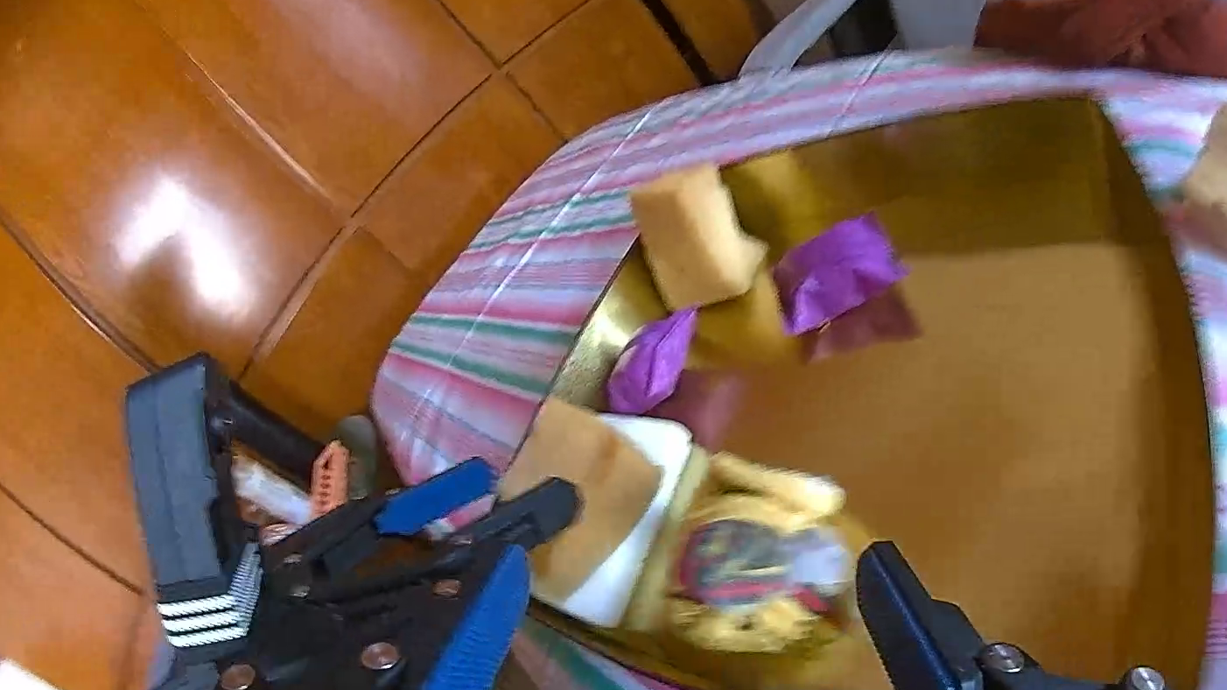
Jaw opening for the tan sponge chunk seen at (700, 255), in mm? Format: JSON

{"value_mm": 58}

